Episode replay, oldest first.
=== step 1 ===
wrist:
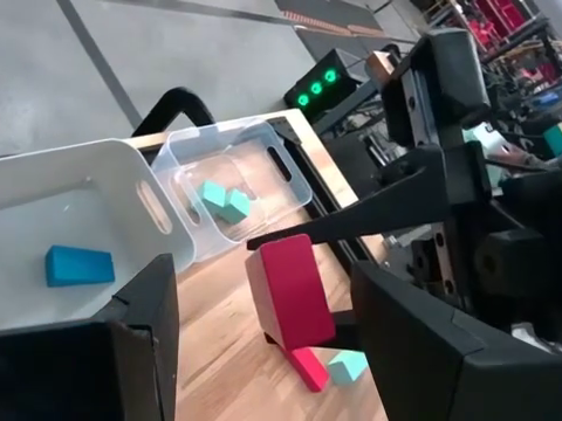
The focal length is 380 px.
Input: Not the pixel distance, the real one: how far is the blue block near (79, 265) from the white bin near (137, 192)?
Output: 87 mm.
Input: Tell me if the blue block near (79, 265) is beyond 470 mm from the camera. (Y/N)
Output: N.
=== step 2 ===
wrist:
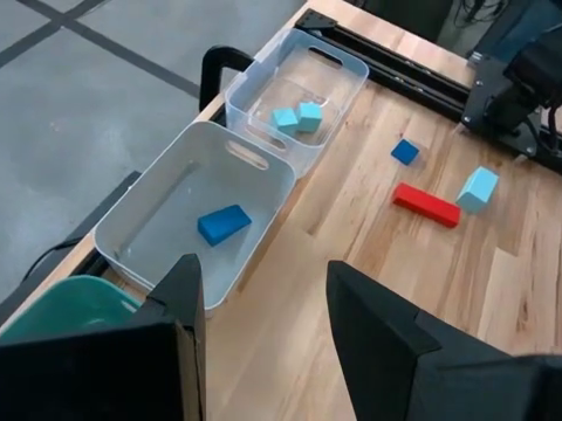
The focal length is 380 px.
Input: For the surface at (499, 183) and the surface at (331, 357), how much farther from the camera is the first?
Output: 184 mm.
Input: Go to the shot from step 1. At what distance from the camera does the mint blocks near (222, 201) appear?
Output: 476 mm.
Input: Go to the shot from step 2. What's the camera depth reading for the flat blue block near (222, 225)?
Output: 439 mm.
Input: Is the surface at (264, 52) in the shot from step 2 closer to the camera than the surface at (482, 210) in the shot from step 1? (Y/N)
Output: N.
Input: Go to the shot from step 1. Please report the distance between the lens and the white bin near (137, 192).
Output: 367 mm.
